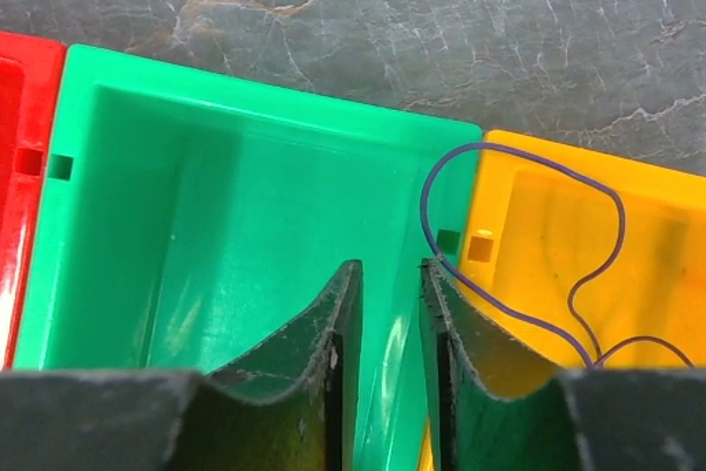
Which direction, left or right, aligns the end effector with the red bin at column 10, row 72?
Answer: left
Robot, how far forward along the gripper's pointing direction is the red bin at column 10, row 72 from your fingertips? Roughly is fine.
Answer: 5 cm
